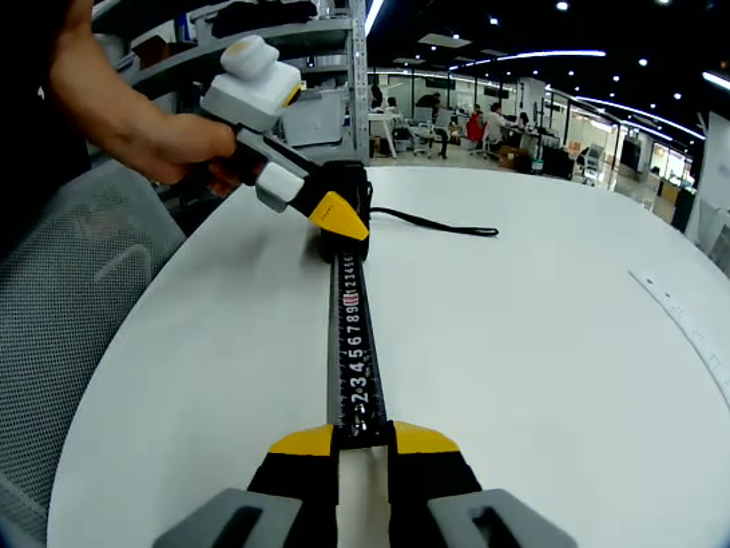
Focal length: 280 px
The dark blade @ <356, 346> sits 15 cm from the camera.
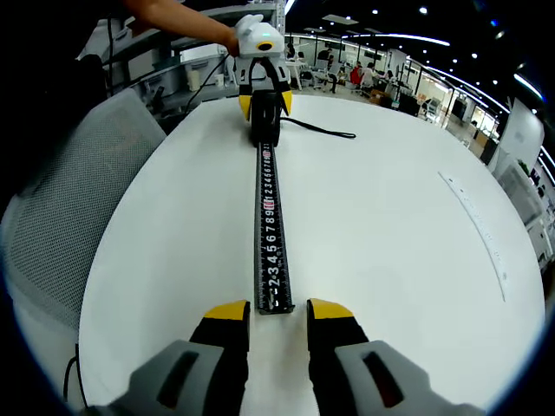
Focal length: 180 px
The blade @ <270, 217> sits 17 cm from the camera.
